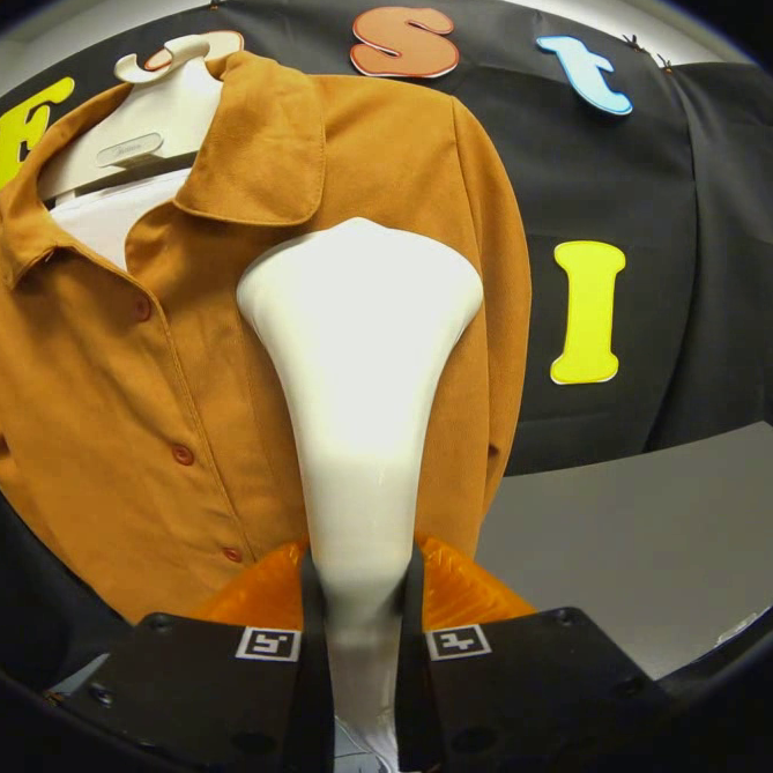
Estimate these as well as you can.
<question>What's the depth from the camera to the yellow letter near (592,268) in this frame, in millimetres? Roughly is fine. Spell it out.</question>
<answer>five hundred ninety-six millimetres</answer>
